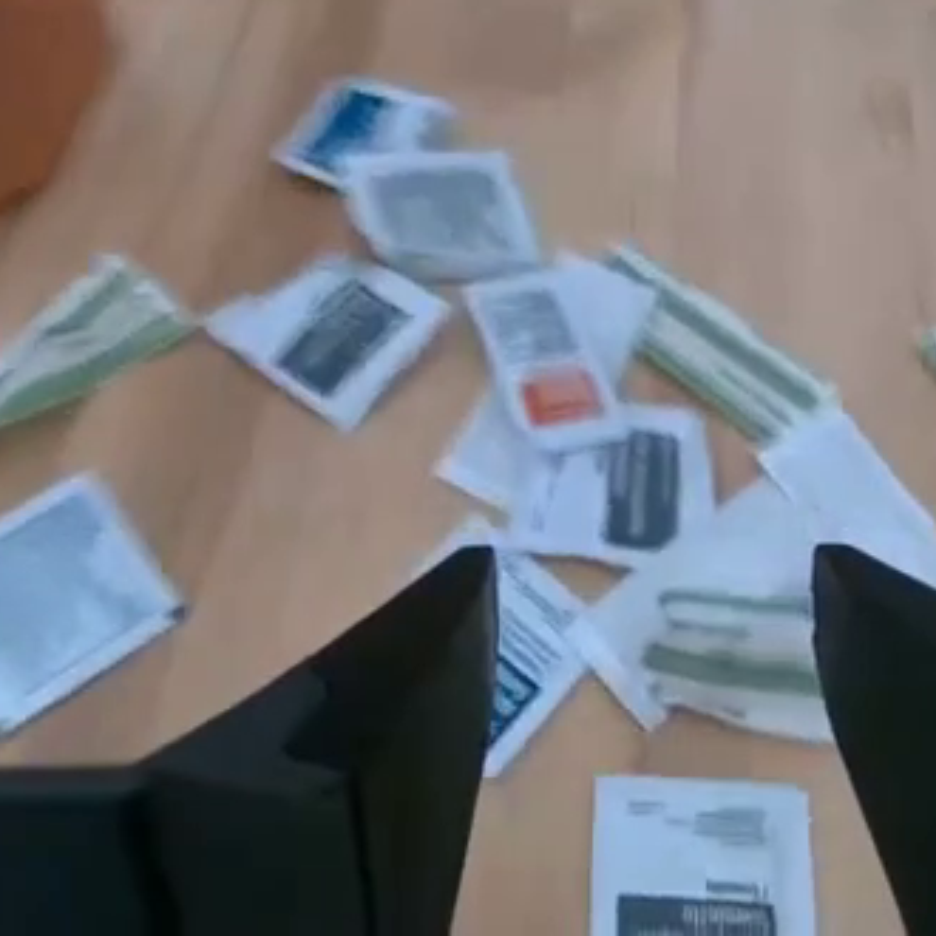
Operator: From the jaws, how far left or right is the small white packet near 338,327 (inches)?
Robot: 3.2 in to the left
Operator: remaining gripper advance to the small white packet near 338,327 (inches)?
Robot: 6.5 in
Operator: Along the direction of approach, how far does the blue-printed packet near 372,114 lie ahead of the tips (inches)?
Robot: 9.3 in
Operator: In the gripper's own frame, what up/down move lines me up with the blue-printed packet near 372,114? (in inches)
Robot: 2.0 in up
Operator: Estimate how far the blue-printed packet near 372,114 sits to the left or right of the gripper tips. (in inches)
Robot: 3.2 in to the left
